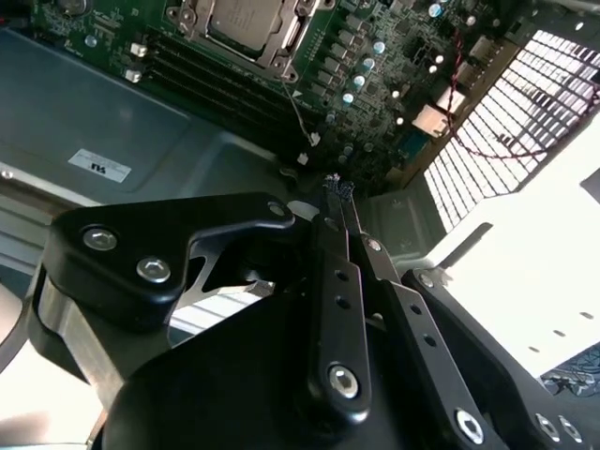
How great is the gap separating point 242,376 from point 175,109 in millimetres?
276

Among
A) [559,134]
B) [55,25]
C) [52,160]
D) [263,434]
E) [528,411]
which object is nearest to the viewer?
[263,434]

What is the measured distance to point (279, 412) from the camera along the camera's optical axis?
61 millimetres

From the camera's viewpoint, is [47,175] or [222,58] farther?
[222,58]

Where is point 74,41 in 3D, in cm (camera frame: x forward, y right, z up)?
(27.9, -17.1, 13.8)

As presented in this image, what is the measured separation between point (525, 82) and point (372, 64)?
3.91 inches

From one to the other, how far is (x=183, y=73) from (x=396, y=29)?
0.524 ft

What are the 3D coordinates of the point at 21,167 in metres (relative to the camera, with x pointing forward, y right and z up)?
(0.173, -0.132, 0.026)

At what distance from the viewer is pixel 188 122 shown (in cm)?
29.6

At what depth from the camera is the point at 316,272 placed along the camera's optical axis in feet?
0.302

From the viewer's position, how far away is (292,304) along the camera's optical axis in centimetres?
8.8

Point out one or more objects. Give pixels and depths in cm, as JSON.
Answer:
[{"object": "cpu", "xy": [246, 22], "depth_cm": 25.3}]

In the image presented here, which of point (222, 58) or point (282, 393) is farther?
point (222, 58)

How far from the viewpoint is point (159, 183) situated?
227 millimetres

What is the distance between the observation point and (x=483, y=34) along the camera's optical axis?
0.241 metres

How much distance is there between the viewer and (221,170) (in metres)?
0.274

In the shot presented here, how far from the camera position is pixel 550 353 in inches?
19.14

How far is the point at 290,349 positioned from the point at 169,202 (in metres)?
0.048
